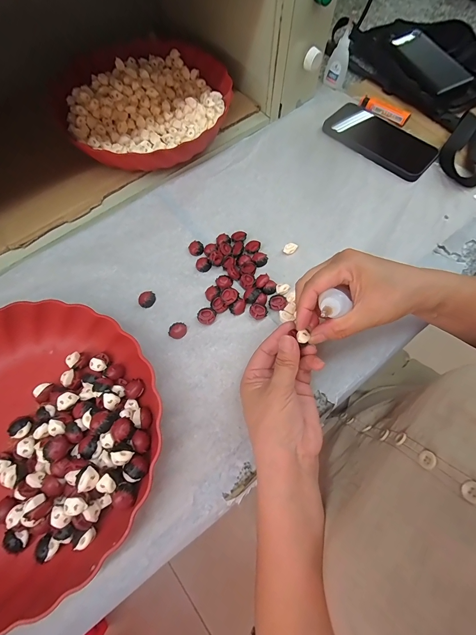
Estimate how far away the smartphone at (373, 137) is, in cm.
42.7
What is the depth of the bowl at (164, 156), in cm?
41.9
